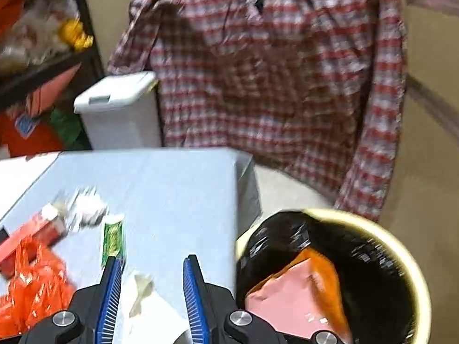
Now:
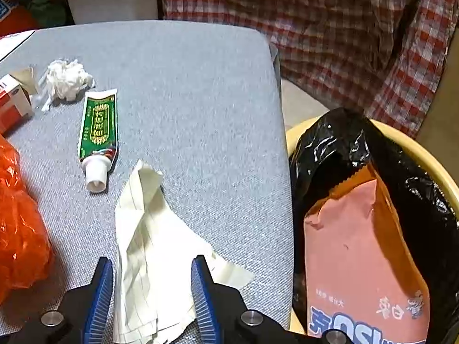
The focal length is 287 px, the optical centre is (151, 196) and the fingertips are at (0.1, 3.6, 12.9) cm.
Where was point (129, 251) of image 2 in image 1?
[129, 316]
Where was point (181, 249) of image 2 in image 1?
[162, 316]
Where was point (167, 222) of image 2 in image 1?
[154, 301]
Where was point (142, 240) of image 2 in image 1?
[137, 311]
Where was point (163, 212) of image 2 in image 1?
[151, 295]
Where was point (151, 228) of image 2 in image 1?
[143, 305]
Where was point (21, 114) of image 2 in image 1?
[58, 233]
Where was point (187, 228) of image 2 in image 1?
[167, 304]
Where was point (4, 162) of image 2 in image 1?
[56, 268]
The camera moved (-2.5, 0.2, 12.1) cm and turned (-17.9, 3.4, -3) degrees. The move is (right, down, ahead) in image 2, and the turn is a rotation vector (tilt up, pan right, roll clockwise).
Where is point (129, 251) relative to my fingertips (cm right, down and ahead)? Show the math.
Same point in image 1: (129, 316)
Lens distortion: too large to triangulate
Estimated depth ≈ 13.6 cm
Right of the camera = (x - centre x) · depth / focal length = (129 - 151) · 13.6 / 287 = -1.0 cm
Down from the camera = (y - centre y) · depth / focal length = (251 - 196) · 13.6 / 287 = 2.6 cm
Offset = (right, down, depth) - fingertips = (-1.0, 2.6, 13.6) - (0.1, 3.6, 12.9) = (-1.1, -1.0, 0.7) cm
Between the fingers? maybe
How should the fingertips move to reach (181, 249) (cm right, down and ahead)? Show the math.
Same point in image 1: (162, 316)
Lens distortion: small
Corrected for the turn = (162, 316) rotated by (17.9, -3.4, 3) degrees = (141, 220)
Shift in x = 141 - 181 = -40 px
Pixels from centre = 141 - 151 = -10 px
Depth = (focal length · move right - pixels from centre · move ahead) / shift = (287 · (-2.5) - (-10) · 12.1) / (-40) = (-717.5 - (-121)) / (-40) = -596.5 / (-40) = 14.9 cm
Right of the camera = (x - centre x) · depth / focal length = (181 - 151) · 14.9 / 287 = 1.6 cm
Down from the camera = (y - centre y) · depth / focal length = (249 - 196) · 14.9 / 287 = 2.8 cm
Offset = (right, down, depth) - fingertips = (1.6, 2.8, 14.9) - (0.1, 3.6, 12.9) = (1.5, -0.8, 2.0) cm
Between the fingers? no
